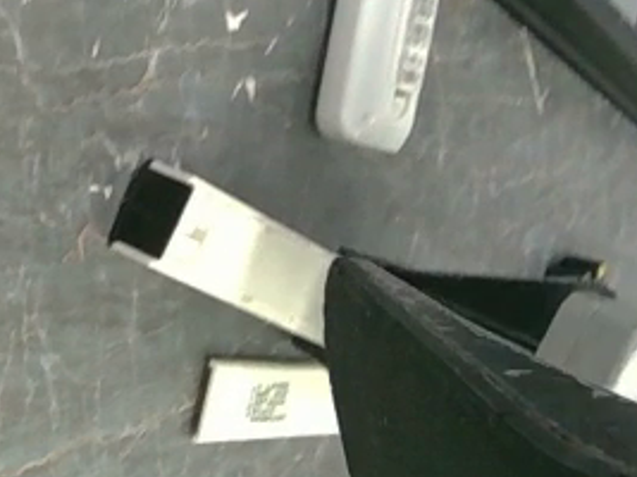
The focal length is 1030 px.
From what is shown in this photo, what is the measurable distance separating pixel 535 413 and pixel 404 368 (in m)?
0.024

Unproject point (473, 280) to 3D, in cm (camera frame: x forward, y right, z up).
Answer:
(34.7, 4.6, -1.2)

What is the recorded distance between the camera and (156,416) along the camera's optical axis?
0.345 meters

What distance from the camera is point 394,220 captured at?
45.1cm

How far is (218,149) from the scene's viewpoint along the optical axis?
34.3 cm

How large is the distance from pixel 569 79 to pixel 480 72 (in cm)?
10.1

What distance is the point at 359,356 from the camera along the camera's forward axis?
0.137 meters

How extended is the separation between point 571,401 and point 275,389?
29.3cm

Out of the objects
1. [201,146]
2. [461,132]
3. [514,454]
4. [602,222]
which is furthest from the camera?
[602,222]

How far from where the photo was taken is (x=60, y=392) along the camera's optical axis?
0.304 m

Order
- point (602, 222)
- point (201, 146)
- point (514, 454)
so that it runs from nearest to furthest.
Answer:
point (514, 454), point (201, 146), point (602, 222)

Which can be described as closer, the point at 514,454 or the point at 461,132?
the point at 514,454

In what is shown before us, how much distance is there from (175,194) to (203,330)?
0.215 ft

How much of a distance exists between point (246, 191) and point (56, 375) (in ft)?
0.321

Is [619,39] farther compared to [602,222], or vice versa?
[602,222]

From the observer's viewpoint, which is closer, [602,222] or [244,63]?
[244,63]

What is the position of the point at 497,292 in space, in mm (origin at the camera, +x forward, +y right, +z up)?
(337, 51, -15)

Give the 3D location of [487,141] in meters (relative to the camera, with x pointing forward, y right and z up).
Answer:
(0.511, 0.075, 0.046)

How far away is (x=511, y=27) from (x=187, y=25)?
23.0cm

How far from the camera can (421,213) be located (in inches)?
18.45

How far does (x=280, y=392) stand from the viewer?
1.291 feet

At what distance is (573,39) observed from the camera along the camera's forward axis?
1.733ft

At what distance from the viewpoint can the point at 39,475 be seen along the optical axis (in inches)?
11.95
